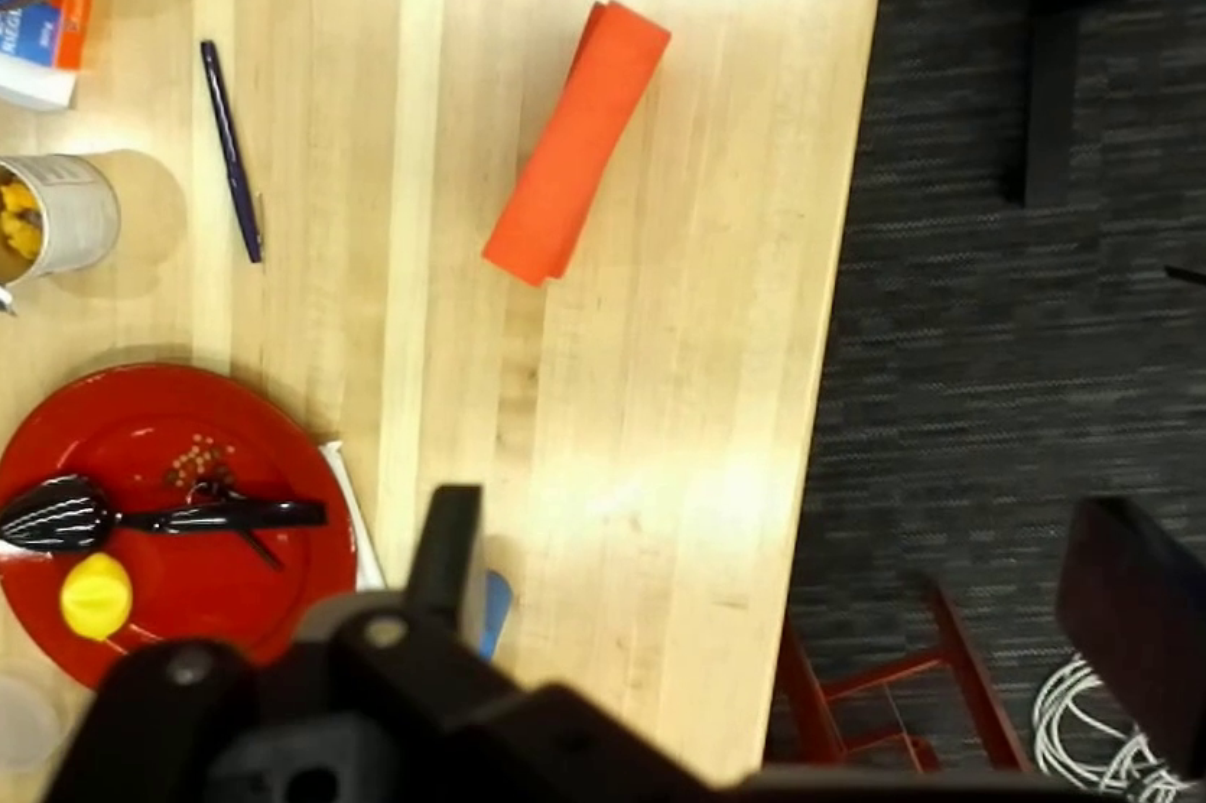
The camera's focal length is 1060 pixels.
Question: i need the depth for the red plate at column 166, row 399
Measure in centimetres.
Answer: 71.1 cm

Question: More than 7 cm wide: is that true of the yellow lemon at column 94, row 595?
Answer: No

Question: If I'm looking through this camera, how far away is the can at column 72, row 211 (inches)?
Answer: 25.6 in

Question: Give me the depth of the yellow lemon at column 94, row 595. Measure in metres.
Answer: 0.718 m

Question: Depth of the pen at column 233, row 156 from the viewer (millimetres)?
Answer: 679 mm

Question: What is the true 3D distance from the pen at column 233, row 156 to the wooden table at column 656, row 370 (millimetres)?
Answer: 305 mm

